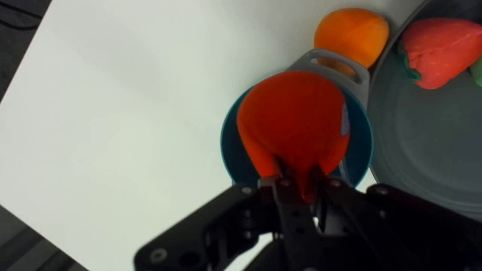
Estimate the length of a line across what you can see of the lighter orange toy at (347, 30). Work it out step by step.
True span ≈ 5.4 cm
Opposite edges: (321, 20), (384, 45)
Apparent span = sqrt((384 - 321)^2 + (45 - 20)^2) = 68 px
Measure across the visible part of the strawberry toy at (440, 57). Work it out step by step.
True span ≈ 5.1 cm
Opposite edges: (440, 18), (440, 87)
Apparent span = 87 - 18 = 69 px
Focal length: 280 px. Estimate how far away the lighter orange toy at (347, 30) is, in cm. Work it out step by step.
Distance from the camera = focal length * true span / apparent span = 280 * 5.4 / 68 = 22.2 cm
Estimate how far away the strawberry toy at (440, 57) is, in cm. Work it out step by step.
Distance from the camera = focal length * true span / apparent span = 280 * 5.1 / 69 = 20.7 cm
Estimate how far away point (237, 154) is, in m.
0.24
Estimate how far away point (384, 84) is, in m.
0.25
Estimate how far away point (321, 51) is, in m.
0.18
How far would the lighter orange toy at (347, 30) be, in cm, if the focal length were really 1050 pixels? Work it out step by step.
Distance from the camera = focal length * true span / apparent span = 1050 * 5.4 / 68 = 83.4 cm
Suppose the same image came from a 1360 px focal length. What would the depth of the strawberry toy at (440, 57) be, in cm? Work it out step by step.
Distance from the camera = focal length * true span / apparent span = 1360 * 5.1 / 69 = 100.5 cm
